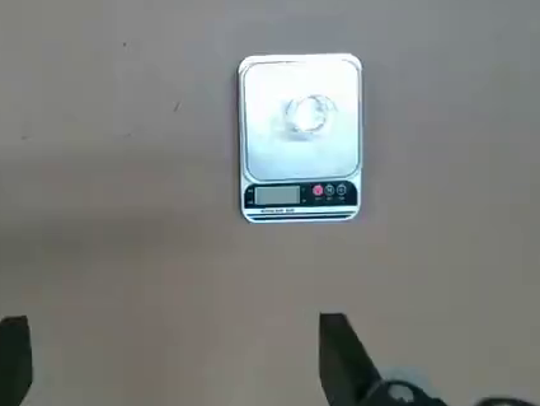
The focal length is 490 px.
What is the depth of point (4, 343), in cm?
12.3
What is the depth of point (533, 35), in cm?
59.6
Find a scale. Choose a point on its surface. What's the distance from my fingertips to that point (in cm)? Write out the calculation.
Where the fingertips would meet: pixel (179, 317), depth ≈ 15.6 cm
Scale: pixel (299, 101), depth ≈ 57.7 cm
Forward = object depth - fingertip depth = 57.7 - 15.6 = 42.1 cm
Right of the fingertips ≈ 11.8 cm
Down from the fingertips ≈ -10.6 cm
Total distance = √(forward² + right² + down²) = √(42.1² + 11.8² + (-10.6)²) = 45.0 cm
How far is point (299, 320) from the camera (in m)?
0.639
